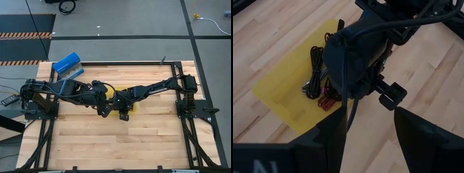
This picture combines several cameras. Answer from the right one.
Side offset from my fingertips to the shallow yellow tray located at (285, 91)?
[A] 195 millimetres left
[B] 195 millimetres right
[A] 195 millimetres left
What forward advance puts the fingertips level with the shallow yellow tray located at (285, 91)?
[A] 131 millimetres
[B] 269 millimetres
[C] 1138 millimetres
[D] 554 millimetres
[B] 269 millimetres
